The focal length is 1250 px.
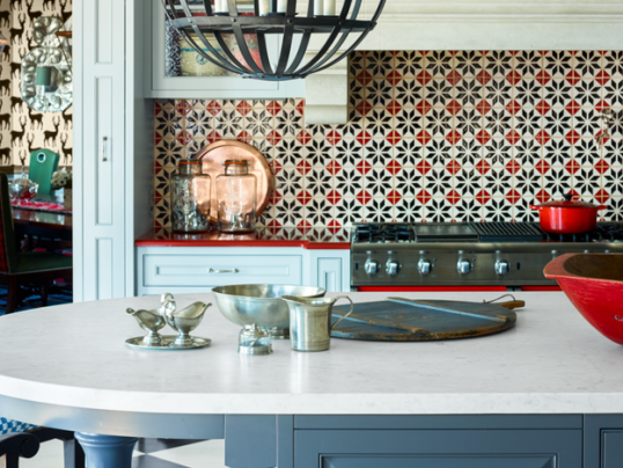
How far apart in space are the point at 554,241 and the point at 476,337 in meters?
2.46

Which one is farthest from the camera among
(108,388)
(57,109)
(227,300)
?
(57,109)

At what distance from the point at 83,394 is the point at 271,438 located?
0.38m

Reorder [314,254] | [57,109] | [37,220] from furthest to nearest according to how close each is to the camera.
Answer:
[57,109] > [37,220] > [314,254]

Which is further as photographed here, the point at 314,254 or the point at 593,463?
the point at 314,254

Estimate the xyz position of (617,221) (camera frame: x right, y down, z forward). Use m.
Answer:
(1.48, -0.06, 6.01)

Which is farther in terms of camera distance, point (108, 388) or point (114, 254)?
point (114, 254)

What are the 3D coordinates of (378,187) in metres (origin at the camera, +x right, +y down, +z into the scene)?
(0.33, -0.23, 6.10)

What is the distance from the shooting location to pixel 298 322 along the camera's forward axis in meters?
2.81

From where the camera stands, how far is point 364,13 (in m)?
5.57

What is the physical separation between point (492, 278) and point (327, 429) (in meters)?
2.99

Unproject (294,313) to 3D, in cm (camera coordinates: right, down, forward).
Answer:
(-4, 18, 281)

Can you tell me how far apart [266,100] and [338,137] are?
399mm

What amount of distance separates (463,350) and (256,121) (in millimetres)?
3421

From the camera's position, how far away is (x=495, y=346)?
9.46 ft

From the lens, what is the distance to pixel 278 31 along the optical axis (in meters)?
2.58

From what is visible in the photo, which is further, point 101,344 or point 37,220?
point 37,220

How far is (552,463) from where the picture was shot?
247cm

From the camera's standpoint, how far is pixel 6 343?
2.95 metres

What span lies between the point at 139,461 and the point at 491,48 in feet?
7.66

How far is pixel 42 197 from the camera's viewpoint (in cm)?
1006

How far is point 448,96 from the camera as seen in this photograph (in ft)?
19.8

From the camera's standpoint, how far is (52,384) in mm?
2483
